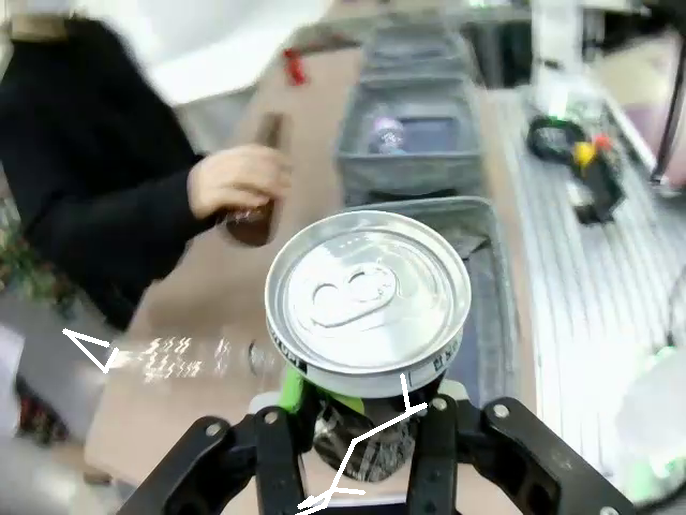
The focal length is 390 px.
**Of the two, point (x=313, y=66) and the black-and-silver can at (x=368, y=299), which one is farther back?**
Point (x=313, y=66) is further away.

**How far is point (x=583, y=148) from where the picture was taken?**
Its depth is about 70.3 cm.

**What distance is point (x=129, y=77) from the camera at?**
The camera is 58.3 cm from point (x=129, y=77).

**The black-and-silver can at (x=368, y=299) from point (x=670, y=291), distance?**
It comes to 69.6 cm.

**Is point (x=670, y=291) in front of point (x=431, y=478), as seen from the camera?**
nope

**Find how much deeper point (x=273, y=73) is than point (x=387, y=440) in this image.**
Roughly 96.3 cm farther from the camera.

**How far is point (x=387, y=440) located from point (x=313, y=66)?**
roughly 112.5 cm

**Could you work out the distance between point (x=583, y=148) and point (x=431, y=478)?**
Roughly 85.0 cm.

